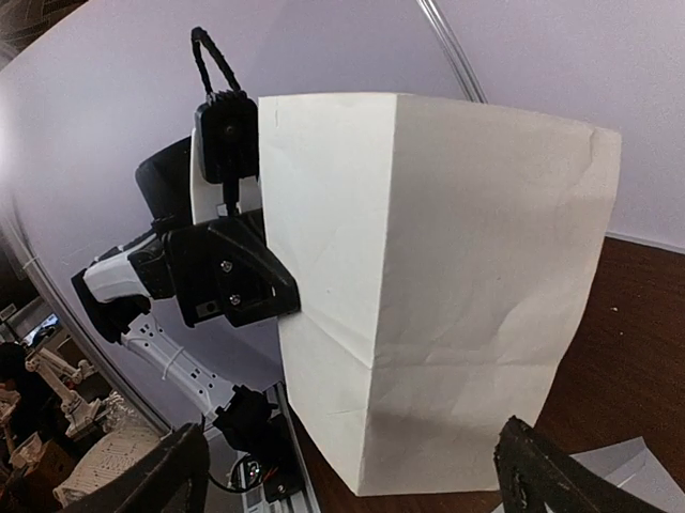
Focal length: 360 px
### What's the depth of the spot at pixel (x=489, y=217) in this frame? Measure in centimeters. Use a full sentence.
Seen from the camera, the spot at pixel (x=489, y=217) lies at a depth of 9.4 cm.

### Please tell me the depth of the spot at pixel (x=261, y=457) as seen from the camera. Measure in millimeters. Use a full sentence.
From the viewpoint of this photo, the spot at pixel (x=261, y=457) is 521 mm away.

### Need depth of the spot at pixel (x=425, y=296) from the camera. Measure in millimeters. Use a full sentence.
The estimated depth of the spot at pixel (x=425, y=296) from the camera is 103 mm.

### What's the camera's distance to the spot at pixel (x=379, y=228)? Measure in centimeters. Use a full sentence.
The spot at pixel (x=379, y=228) is at a depth of 9.7 cm.

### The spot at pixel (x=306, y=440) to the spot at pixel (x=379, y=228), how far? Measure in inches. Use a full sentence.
The Euclidean distance from the spot at pixel (x=306, y=440) to the spot at pixel (x=379, y=228) measures 22.7 in.

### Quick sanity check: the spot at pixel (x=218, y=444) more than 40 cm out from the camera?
Yes

